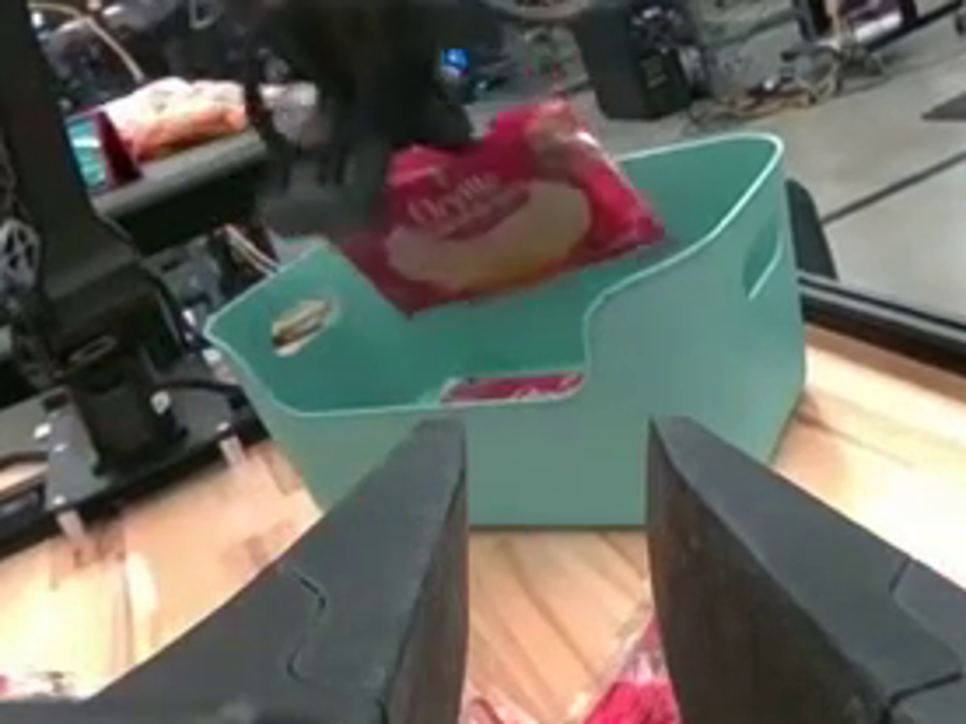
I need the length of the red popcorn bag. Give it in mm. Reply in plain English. 136mm or so.
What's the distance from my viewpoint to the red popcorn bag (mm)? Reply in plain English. Its depth is about 537mm.
